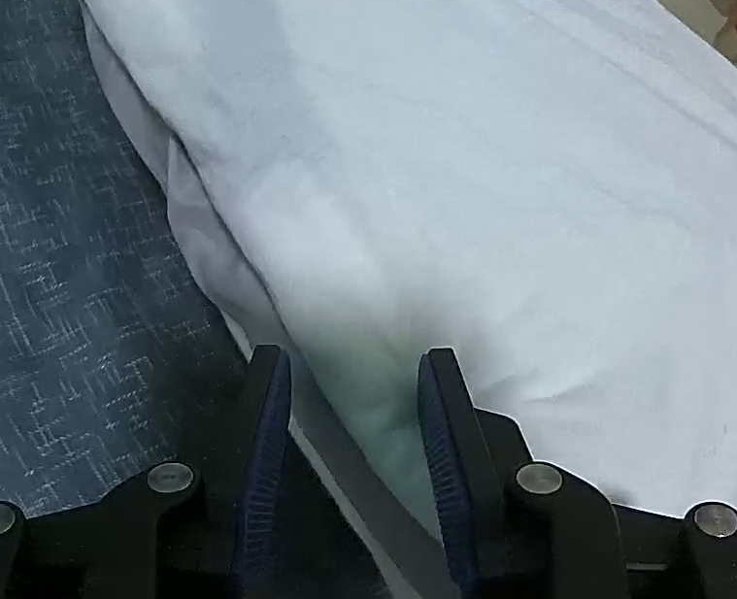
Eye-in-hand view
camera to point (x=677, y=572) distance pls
Roughly 6.9 cm from the viewpoint.
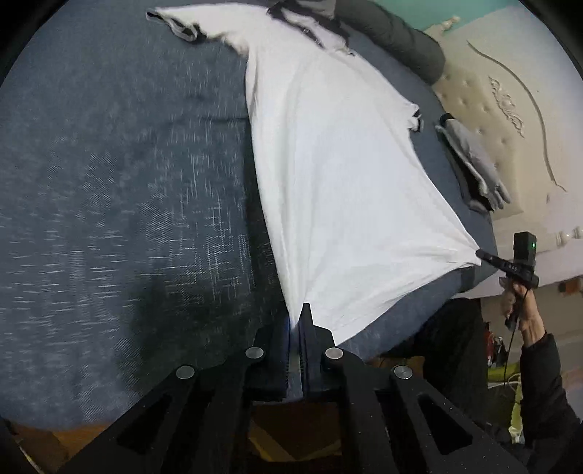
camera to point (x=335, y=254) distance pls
Roughly 22.0 cm from the viewpoint.
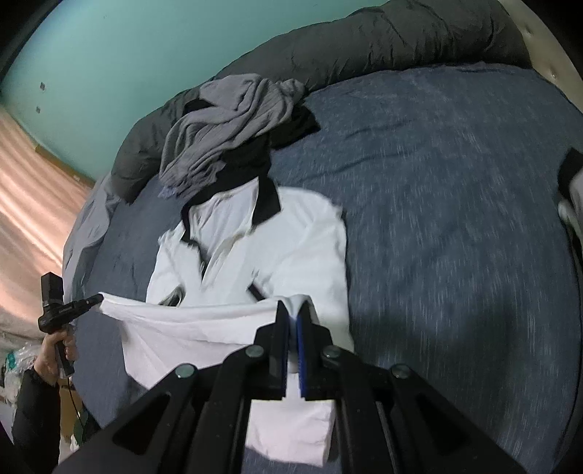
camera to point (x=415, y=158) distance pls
Roughly 27.1 cm from the viewpoint.
